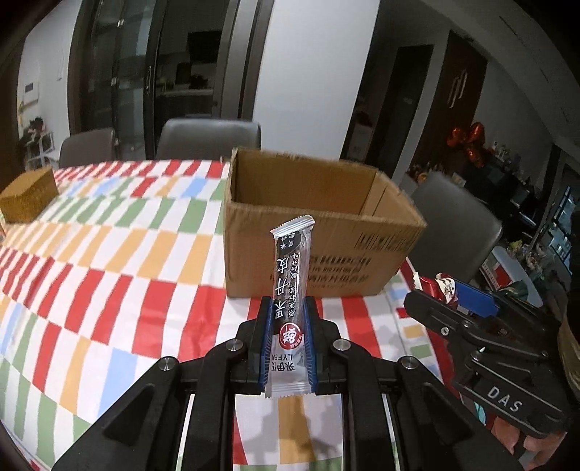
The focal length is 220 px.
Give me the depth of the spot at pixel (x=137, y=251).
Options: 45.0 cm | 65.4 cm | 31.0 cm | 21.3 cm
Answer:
31.0 cm
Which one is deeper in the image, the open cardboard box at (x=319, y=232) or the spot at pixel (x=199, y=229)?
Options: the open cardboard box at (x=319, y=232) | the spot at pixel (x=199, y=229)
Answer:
the spot at pixel (x=199, y=229)
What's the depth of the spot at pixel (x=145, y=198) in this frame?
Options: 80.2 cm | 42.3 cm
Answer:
42.3 cm
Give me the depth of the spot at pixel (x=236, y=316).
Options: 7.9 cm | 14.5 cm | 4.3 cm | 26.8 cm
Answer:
26.8 cm
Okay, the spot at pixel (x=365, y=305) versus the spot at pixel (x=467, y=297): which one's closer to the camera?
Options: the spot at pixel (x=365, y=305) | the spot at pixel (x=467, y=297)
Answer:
the spot at pixel (x=467, y=297)
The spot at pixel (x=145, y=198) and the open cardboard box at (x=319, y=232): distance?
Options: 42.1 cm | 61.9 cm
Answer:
42.1 cm
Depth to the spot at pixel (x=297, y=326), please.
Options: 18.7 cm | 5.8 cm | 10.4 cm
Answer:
10.4 cm
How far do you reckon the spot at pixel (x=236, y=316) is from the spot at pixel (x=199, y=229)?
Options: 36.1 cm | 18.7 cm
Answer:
18.7 cm
